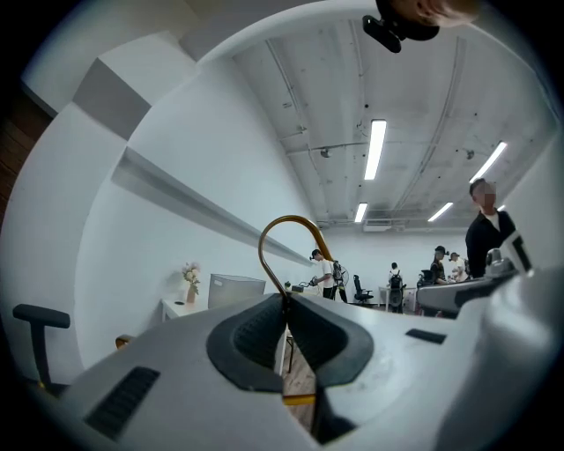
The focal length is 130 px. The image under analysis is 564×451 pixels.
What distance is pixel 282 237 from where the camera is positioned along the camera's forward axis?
203.2 cm

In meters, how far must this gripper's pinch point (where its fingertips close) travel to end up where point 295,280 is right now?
3.272

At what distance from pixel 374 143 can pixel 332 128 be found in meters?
0.772

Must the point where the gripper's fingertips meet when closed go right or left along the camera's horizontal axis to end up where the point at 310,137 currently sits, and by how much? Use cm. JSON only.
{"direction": "right", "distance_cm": 49.2}

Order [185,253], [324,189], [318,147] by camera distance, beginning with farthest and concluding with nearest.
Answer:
[324,189]
[318,147]
[185,253]

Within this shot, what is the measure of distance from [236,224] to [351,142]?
2404 mm

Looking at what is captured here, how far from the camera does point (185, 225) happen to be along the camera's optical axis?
0.841 meters

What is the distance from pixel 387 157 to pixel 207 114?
3.273 metres

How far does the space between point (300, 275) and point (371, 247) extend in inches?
120.80

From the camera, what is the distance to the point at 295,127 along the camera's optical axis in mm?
1809

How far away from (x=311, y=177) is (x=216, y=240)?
99.72 inches

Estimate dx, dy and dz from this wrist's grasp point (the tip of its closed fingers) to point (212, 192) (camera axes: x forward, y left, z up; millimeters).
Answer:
(794, 530, 299)

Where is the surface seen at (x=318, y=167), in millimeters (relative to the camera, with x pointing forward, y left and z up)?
(2825, -804, 1312)

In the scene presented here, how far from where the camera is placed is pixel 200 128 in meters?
0.753

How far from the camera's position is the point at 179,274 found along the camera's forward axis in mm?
765

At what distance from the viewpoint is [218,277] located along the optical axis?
28.98 inches

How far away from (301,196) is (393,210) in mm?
3622

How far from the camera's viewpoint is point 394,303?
2.673 m

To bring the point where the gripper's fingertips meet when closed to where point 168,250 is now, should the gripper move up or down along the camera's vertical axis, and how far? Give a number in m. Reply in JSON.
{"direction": "down", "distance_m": 0.115}

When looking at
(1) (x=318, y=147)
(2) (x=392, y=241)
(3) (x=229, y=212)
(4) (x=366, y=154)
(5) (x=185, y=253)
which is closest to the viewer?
(5) (x=185, y=253)

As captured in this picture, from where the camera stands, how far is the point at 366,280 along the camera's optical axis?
13.608 ft

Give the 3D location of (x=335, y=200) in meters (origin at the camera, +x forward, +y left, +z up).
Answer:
(3.924, -1.617, 0.778)

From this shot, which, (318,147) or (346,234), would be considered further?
(346,234)

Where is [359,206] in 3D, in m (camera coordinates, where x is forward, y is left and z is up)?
(3.190, -2.017, 0.496)

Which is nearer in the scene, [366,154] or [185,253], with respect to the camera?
[185,253]

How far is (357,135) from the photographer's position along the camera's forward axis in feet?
5.950

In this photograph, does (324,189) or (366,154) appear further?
(324,189)
